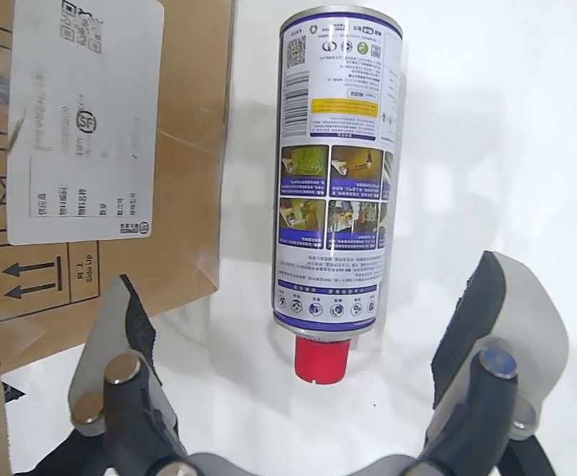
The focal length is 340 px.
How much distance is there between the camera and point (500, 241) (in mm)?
191

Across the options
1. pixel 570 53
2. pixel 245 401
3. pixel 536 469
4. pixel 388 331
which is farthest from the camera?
pixel 245 401

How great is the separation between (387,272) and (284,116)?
0.119 metres

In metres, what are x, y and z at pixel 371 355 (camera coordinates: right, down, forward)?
(0.056, 0.083, 0.236)

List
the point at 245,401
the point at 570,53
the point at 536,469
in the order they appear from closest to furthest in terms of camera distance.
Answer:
the point at 536,469
the point at 570,53
the point at 245,401

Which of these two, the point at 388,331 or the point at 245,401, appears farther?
the point at 245,401

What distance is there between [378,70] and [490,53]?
0.078 metres

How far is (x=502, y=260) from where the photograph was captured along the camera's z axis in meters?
0.088

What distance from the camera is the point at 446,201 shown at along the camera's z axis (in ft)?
0.663

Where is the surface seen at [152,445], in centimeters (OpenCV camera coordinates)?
(-2.6, 4.0, 6.7)

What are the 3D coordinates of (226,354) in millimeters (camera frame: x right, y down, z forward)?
(-53, 100, 294)

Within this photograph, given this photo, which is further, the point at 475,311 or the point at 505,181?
the point at 505,181

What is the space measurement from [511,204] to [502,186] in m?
0.011

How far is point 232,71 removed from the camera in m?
0.260

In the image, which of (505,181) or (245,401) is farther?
(245,401)

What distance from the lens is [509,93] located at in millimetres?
179

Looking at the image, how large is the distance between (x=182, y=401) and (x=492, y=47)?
36.6cm

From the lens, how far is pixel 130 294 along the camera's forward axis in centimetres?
10.6

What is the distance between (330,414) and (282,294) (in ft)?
0.405

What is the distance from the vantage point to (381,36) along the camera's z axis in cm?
15.8

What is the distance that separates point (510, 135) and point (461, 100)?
35 millimetres

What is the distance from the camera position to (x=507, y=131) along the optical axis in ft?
0.598

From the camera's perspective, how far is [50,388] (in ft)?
1.409
